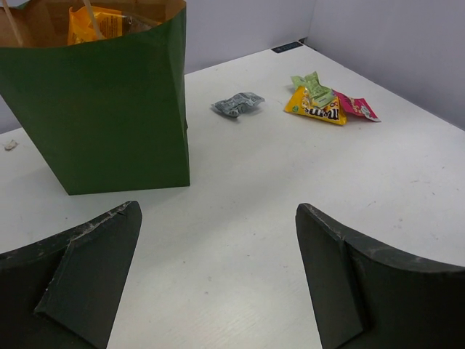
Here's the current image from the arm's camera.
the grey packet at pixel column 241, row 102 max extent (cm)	9.7
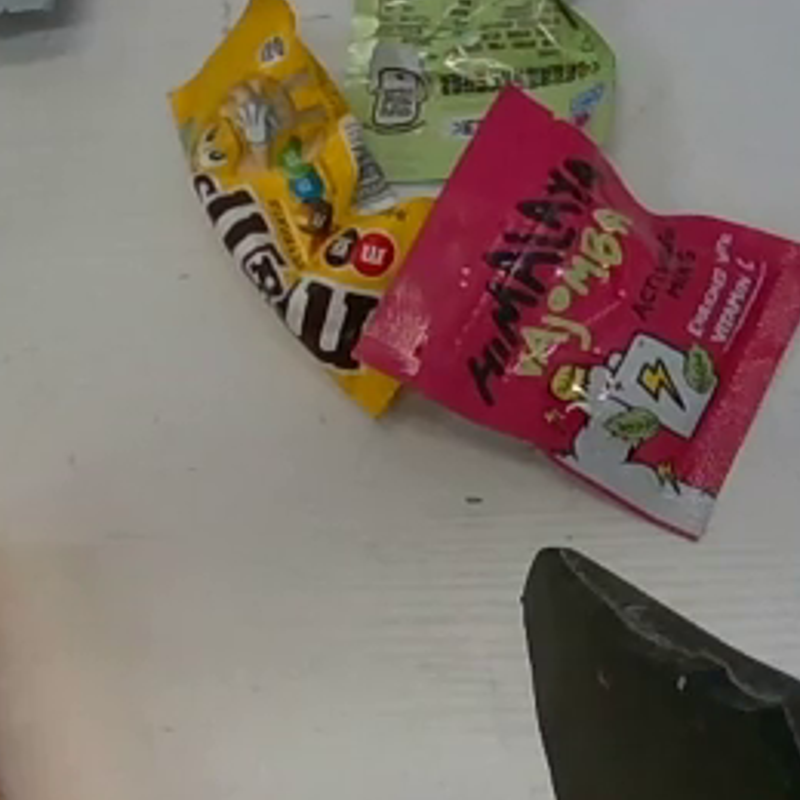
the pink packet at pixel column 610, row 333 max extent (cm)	10.2
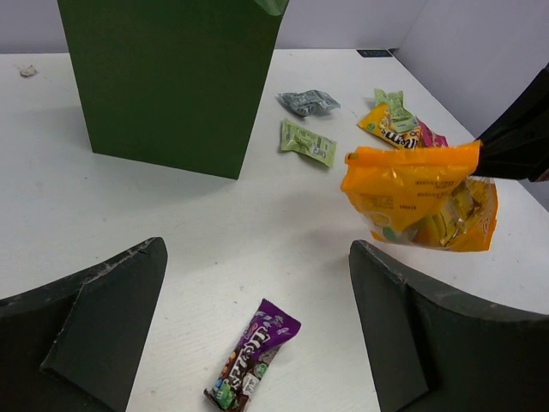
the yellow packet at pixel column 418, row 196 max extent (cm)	16.3
